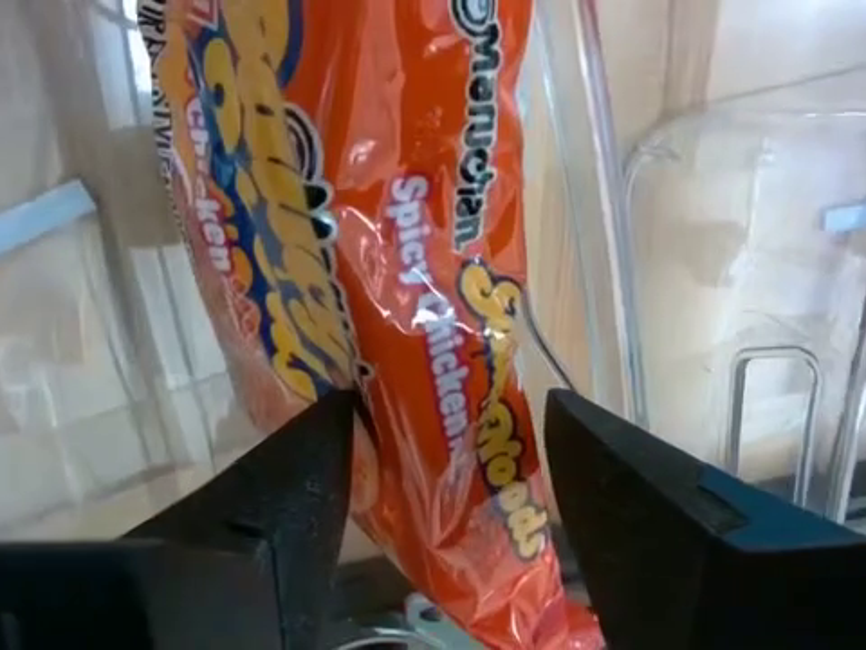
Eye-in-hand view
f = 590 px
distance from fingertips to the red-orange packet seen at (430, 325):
30 mm
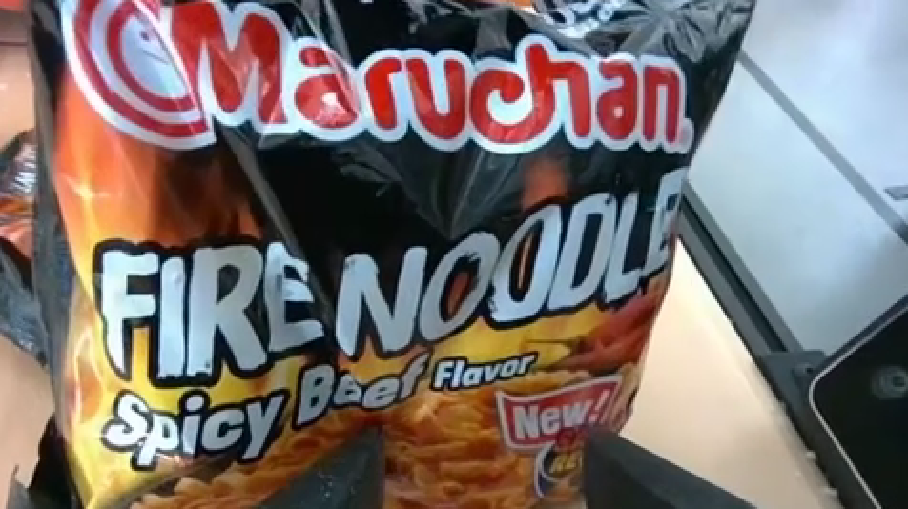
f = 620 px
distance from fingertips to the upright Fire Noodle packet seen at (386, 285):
38 mm
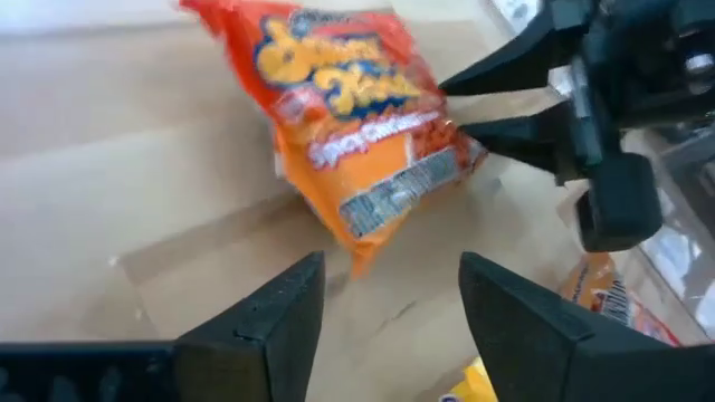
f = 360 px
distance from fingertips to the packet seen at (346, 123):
67 mm
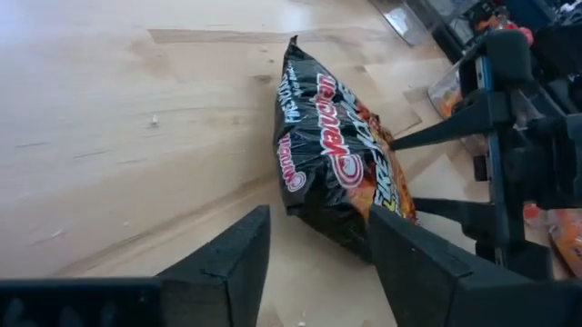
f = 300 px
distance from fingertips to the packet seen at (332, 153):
40 mm
